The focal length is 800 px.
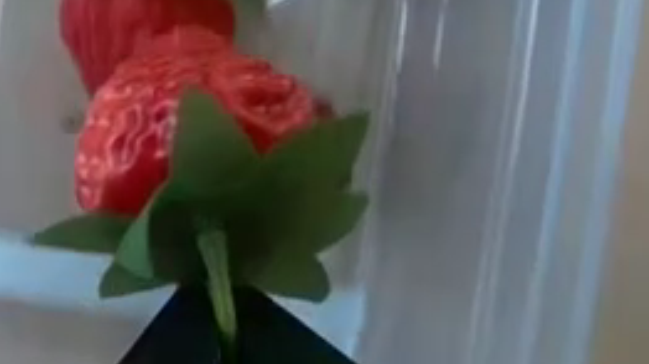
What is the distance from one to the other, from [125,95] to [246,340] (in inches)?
1.78

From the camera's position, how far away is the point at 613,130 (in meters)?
0.178

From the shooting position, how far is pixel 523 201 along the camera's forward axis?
0.173 m

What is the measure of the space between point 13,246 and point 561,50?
0.119 meters

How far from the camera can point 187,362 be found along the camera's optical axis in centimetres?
8.0

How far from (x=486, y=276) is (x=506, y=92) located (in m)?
0.037

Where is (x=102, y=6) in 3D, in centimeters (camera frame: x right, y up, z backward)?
(-3.8, 3.0, -13.4)

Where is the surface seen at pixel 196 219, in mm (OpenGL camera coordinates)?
(-17, -5, -105)

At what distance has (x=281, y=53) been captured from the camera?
0.166m

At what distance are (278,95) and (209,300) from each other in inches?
1.50

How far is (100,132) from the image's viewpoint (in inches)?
4.45

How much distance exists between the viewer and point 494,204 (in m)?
0.171

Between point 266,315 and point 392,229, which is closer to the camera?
point 266,315

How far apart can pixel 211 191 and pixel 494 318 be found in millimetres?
87

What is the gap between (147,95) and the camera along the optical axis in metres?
0.114

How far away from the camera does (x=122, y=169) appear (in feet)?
0.361

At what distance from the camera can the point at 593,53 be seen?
0.578ft

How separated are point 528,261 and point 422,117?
0.121 feet

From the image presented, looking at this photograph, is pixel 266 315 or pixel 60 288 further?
pixel 60 288

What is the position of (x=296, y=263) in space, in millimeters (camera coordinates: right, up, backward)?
(-5, -12, -120)
